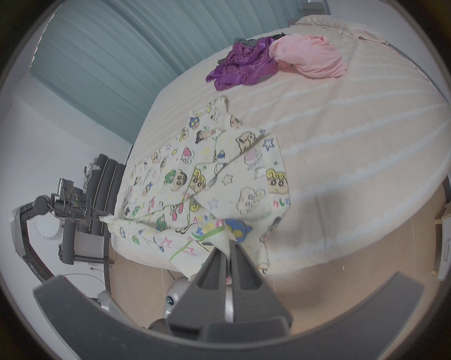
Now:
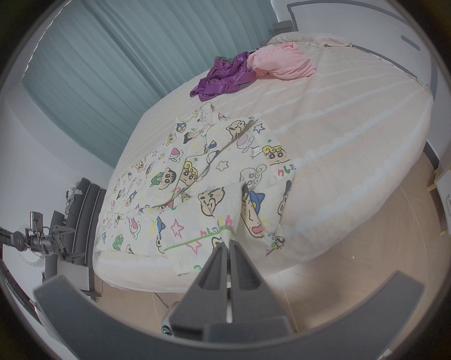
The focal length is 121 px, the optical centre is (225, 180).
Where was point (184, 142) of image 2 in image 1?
[196, 142]
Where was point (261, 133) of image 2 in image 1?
[269, 150]
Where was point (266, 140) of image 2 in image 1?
[273, 161]
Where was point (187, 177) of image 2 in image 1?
[196, 184]
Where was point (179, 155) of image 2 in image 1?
[190, 157]
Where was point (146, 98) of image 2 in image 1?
[162, 75]
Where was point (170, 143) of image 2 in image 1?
[183, 139]
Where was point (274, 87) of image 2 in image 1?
[296, 87]
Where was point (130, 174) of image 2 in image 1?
[145, 163]
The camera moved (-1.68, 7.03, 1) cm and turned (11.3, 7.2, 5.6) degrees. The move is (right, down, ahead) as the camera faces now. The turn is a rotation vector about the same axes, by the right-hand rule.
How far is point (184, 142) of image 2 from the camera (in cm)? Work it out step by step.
Match in image 1: (196, 142)
Lens distortion: small
With the camera's turn undone = (196, 142) rotated by (-11.3, -7.2, -5.6) degrees = (178, 170)
Parallax in y = 170 - 142 = 28 px
Pixels from centre = 170 - 180 = -10 px
Depth = (focal length · move down - pixels from centre · move ahead) / parallax = (121 · 7.03 - (-10) · 1) / 28 = (850.63 - (-10)) / 28 = 860.63 / 28 = 30.7 cm
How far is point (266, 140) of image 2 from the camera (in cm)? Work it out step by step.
Match in image 1: (273, 161)
Lens distortion: small
With the camera's turn undone = (273, 161) rotated by (-11.3, -7.2, -5.6) degrees = (255, 182)
Parallax in y = 182 - 140 = 42 px
Pixels from centre = 182 - 180 = 2 px
Depth = (focal length · move down - pixels from centre · move ahead) / parallax = (121 · 7.03 - 2 · 1) / 42 = (850.63 - 2) / 42 = 848.63 / 42 = 20.2 cm
